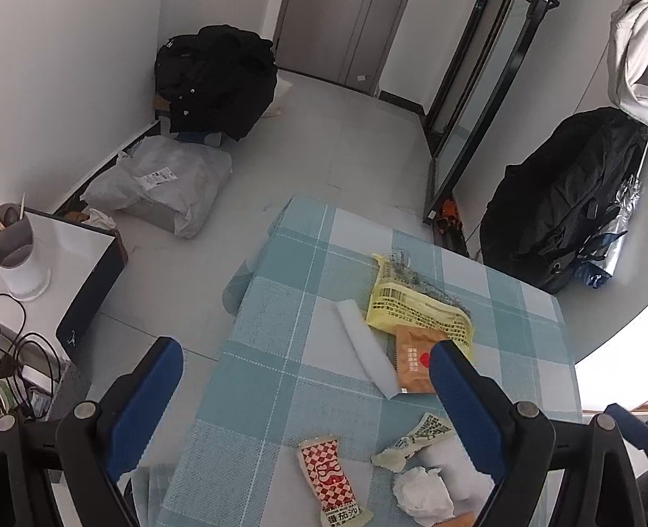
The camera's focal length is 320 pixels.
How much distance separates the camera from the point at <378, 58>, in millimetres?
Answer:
That's 1986 millimetres.
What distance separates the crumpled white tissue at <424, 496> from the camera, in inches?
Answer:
The depth is 7.2 inches.
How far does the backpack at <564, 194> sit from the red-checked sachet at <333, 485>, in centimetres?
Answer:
Estimated: 56.7 centimetres.
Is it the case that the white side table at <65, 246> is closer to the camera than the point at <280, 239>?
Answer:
no
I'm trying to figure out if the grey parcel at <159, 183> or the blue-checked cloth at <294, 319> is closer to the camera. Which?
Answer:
The blue-checked cloth is the nearer one.
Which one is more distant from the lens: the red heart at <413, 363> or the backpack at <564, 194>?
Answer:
I think the backpack.
